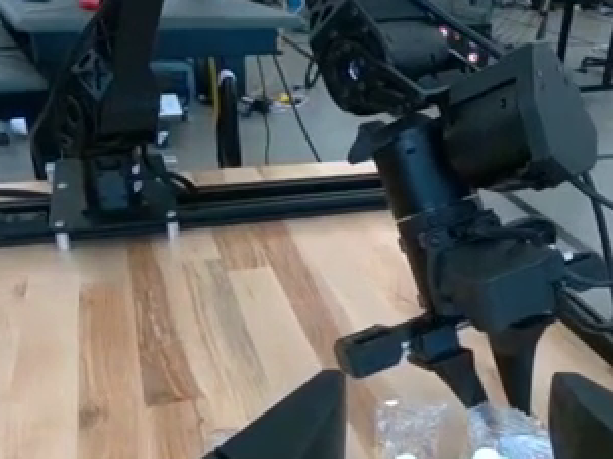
Question: how far away is the surface at (454, 330) from the camera in this shot
Use m.
Answer: 0.397 m

Question: Assess if the surface at (53, 187) is at a larger distance from the camera than the surface at (83, 49). Return a boolean.
Answer: true

Question: Along the viewing direction, how far away is the surface at (106, 110)? Use m.
Answer: 0.649 m

Question: Of the surface at (603, 172) and the surface at (47, 348), which is a longer way from the camera?
Answer: the surface at (603, 172)

Question: Along the viewing direction, how far away is the surface at (118, 193)? Use m.
Answer: 0.709 m

Question: Can you measure the surface at (83, 49) to the surface at (603, 172)? Use m.
Answer: 3.460 m

